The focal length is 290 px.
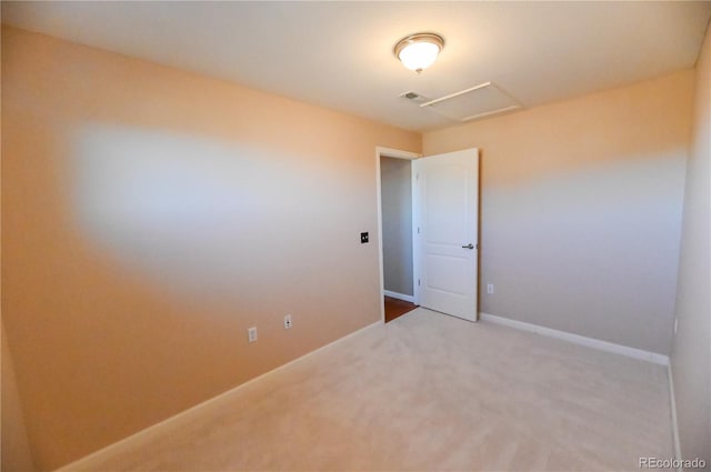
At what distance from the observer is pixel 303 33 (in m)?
1.58

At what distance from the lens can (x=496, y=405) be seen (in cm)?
198

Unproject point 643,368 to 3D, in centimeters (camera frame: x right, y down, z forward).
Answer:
(231, 106, 236)

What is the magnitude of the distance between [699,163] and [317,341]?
292cm

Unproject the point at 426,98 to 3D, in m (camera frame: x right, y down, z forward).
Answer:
(0.61, -1.20, 2.56)

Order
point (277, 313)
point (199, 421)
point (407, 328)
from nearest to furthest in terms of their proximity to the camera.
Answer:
1. point (199, 421)
2. point (277, 313)
3. point (407, 328)

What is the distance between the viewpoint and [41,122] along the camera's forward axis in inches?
58.3

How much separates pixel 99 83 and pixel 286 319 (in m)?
1.98

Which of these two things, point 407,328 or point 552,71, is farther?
point 407,328

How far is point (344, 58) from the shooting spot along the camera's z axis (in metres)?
1.84

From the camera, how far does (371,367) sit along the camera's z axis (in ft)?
8.28

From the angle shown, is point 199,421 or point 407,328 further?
point 407,328

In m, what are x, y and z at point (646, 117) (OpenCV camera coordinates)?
(2.33, -0.95, 2.36)

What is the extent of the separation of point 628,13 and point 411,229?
2872 mm

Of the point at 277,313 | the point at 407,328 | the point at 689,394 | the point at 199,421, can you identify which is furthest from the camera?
the point at 407,328

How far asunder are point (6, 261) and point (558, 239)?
3927mm

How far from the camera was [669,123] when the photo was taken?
2.28 metres

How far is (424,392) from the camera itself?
2160 mm

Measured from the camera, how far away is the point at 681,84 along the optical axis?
2205 mm

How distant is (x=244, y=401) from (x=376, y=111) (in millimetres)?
2730

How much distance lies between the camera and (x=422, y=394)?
2.13 meters

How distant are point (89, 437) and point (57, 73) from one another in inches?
77.7
